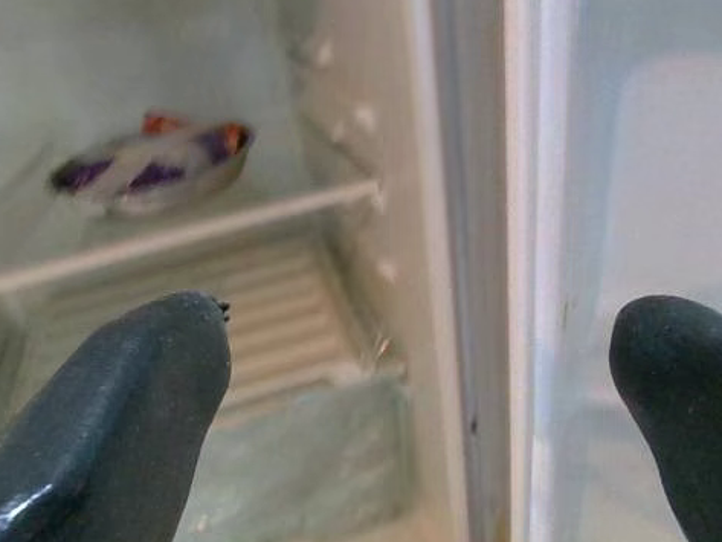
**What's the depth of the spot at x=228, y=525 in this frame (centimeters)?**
60.6 centimeters, roughly.

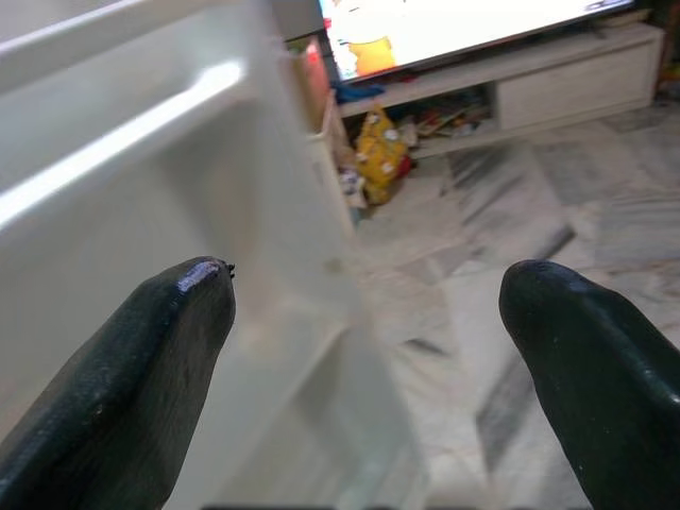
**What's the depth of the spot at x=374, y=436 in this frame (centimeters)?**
52.1 centimeters, roughly.

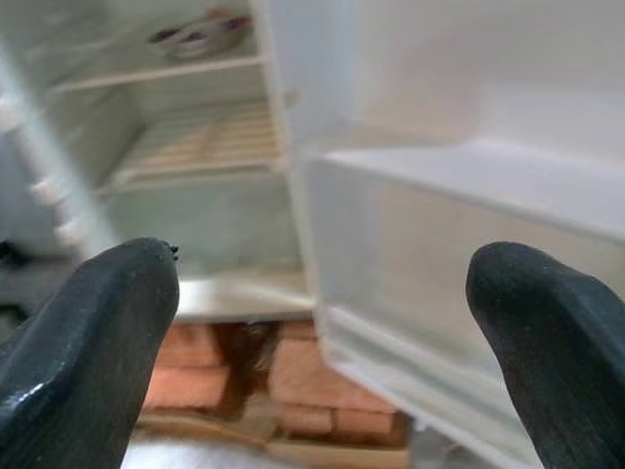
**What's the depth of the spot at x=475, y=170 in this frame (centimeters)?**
39.5 centimeters, roughly.

